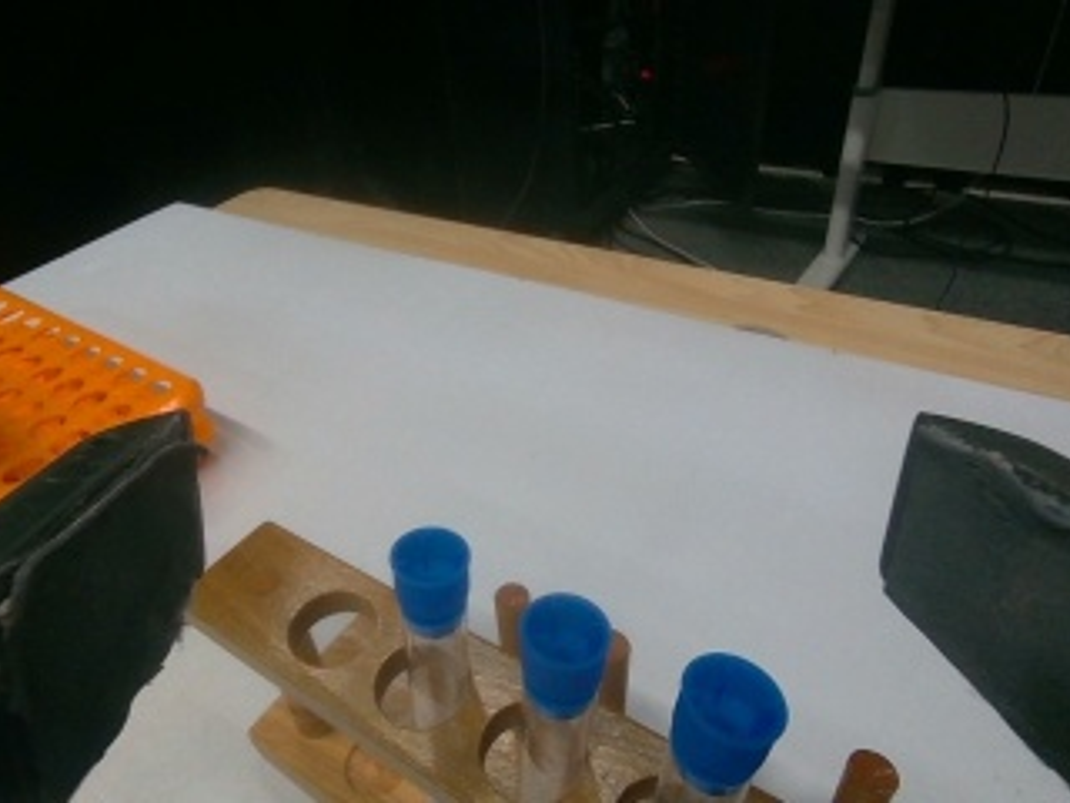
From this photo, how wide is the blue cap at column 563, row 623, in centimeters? 1.4 cm
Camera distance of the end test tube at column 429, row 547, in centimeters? 15.1 cm
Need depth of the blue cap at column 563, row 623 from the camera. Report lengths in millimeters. 133 mm
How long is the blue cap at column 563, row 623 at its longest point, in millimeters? 21 mm
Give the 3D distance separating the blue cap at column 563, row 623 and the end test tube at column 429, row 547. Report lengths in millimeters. 33 mm
